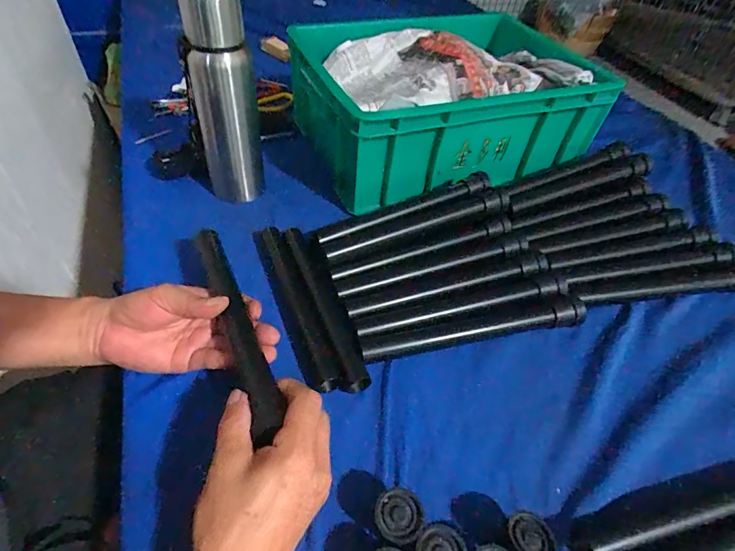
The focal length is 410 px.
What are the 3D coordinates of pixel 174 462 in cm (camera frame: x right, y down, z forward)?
(-16.8, 16.3, 34.8)

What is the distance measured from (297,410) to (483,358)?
218 mm

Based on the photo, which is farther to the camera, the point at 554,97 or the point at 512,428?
the point at 554,97

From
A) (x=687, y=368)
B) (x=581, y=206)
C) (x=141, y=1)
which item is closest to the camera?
(x=687, y=368)

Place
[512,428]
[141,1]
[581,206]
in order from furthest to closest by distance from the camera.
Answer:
[141,1]
[581,206]
[512,428]

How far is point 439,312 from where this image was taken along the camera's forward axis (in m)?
0.444

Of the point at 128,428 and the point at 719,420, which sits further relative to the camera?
the point at 719,420

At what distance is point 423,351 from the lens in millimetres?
415

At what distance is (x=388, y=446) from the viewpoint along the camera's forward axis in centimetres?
35.7

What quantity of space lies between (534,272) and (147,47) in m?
1.469

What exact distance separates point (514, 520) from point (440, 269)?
0.872ft

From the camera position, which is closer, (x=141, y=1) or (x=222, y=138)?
(x=222, y=138)

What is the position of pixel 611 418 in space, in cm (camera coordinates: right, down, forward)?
(22.8, 13.5, 39.3)

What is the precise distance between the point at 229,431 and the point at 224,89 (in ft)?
1.221

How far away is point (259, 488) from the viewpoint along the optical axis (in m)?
0.243

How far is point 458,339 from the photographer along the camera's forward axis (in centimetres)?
42.7

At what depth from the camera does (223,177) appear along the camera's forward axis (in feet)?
1.802

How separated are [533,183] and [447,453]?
0.392m

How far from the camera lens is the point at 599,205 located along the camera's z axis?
1.935 ft

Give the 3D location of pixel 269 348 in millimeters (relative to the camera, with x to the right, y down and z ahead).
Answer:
(-87, 65, 360)

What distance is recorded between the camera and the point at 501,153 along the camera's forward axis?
23.47 inches

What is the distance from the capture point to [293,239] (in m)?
0.501

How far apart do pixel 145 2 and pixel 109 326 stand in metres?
1.400
